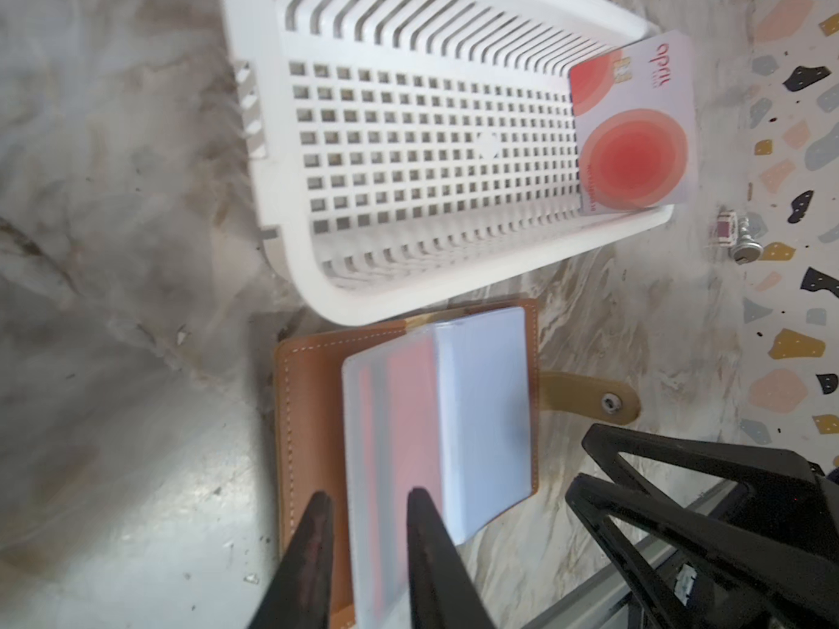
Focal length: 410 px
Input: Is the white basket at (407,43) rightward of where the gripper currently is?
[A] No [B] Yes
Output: B
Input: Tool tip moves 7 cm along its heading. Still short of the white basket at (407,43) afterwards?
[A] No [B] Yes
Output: B
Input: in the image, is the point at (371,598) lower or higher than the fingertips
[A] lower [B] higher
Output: A
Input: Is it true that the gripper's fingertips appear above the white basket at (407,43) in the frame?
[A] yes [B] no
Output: B
